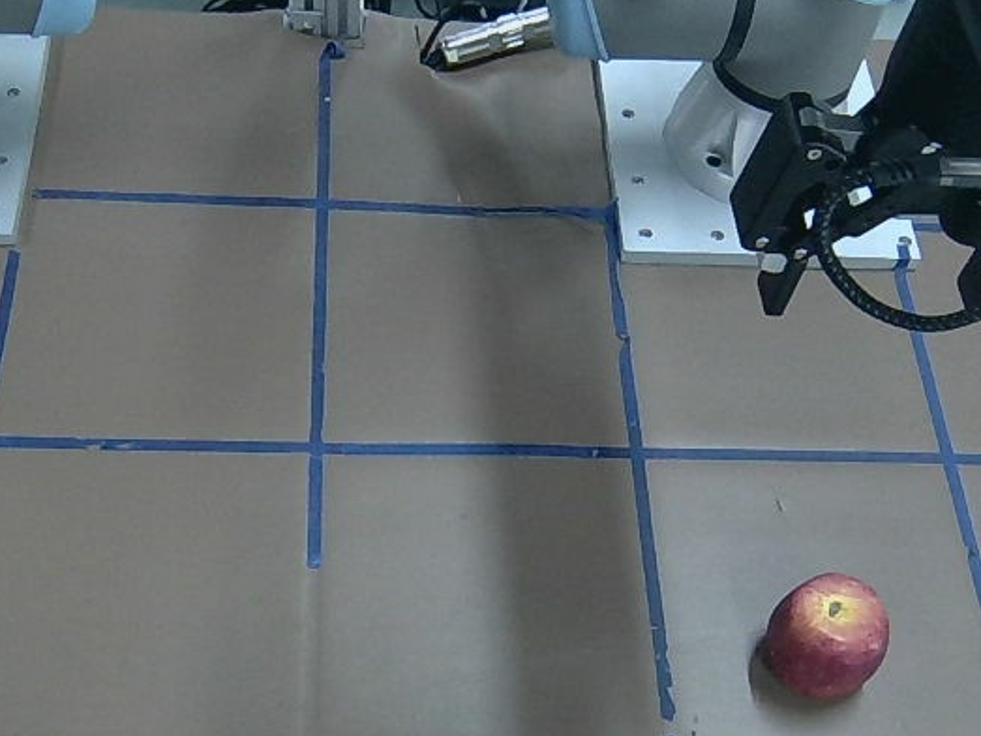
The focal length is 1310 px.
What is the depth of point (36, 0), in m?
0.935
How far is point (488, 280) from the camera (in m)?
1.052
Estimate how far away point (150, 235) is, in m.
1.062
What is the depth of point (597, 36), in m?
0.961
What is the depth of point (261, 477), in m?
0.954
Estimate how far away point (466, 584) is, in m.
0.918
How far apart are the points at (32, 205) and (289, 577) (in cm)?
40.8
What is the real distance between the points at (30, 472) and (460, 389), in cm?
32.5
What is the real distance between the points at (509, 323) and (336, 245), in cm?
16.0
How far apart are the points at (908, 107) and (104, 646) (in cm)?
61.3
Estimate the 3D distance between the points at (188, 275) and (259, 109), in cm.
20.3
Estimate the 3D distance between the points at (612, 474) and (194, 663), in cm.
33.8
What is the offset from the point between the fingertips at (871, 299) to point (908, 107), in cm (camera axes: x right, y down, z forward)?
-2.5, -4.7, -11.0
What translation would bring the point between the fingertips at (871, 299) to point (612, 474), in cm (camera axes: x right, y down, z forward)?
-5.6, 5.2, 39.5
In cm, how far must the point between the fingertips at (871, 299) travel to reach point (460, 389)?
45.3
